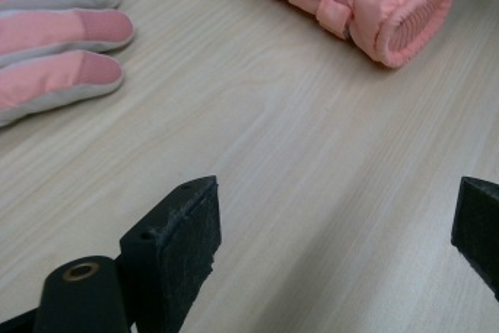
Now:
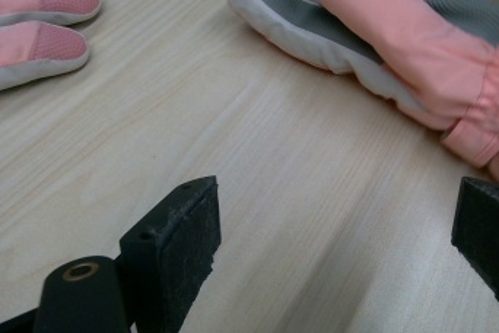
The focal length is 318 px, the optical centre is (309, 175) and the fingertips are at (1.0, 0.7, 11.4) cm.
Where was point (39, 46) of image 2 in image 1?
[83, 73]
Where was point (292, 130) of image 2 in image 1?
[304, 153]
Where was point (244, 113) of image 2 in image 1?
[261, 135]
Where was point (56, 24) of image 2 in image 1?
[95, 51]
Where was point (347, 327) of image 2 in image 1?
out of view
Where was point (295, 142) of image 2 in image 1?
[308, 163]
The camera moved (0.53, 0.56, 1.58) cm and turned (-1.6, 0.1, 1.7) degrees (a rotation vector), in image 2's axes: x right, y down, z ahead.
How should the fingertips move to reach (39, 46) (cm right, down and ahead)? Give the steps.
In image 1: (83, 73)
Lens distortion: small
Without the rotation = (83, 73) rotated by (1.6, -0.1, -1.7) degrees = (77, 70)
Parallax in x = 77 - 39 = 38 px
Pixels from centre = 77 - 309 = -232 px
Depth = (focal length * move right - pixels from centre * move ahead) / parallax = (318 * 0.53 - (-232) * 1.58) / 38 = (168.54 - (-366.56)) / 38 = 535.1 / 38 = 14.1 cm
Right of the camera: about -12.1 cm
Down from the camera: about -5.8 cm
Offset = (right, down, depth) - fingertips = (-12.1, -5.8, 14.1) - (1.0, 0.7, 11.4) = (-13.1, -6.5, 2.7) cm
Between the fingers? no
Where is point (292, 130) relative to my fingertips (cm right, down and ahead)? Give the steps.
In image 1: (304, 153)
Lens distortion: small
Without the rotation = (304, 153) rotated by (1.6, -0.1, -1.7) degrees = (303, 144)
Parallax in y = 144 - 130 = 14 px
Pixels from centre = 144 - 175 = -31 px
Depth = (focal length * move down - pixels from centre * move ahead) / parallax = (318 * 0.56 - (-31) * 1.58) / 14 = (178.08 - (-48.98)) / 14 = 227.06 / 14 = 16.2 cm
Right of the camera = (x - centre x) * depth / focal length = (292 - 309) * 16.2 / 318 = -0.9 cm
Down from the camera = (y - centre y) * depth / focal length = (130 - 175) * 16.2 / 318 = -2.3 cm
Offset = (right, down, depth) - fingertips = (-0.9, -2.3, 16.2) - (1.0, 0.7, 11.4) = (-1.9, -3.0, 4.8) cm
Between the fingers? no
